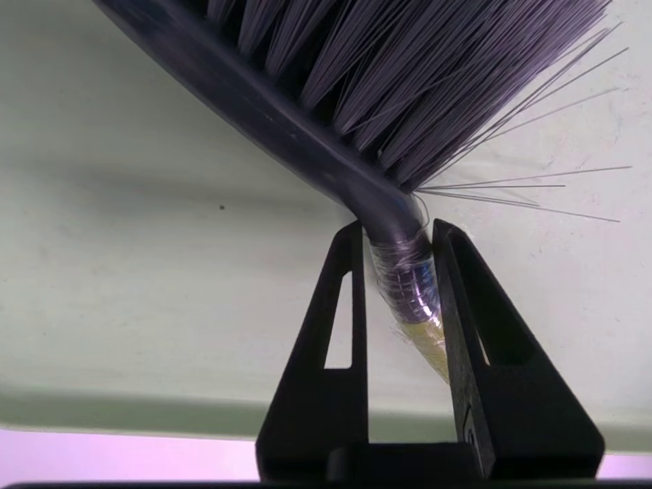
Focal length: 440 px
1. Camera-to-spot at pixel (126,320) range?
6.0 inches
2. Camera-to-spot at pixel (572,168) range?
5.6 inches
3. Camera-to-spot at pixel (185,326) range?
6.2 inches
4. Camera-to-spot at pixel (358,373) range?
3.2 inches
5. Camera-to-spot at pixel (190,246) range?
5.7 inches
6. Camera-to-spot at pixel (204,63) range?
4.0 inches
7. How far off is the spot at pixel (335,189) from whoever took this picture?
4.6 inches
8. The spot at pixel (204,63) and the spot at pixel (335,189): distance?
1.7 inches
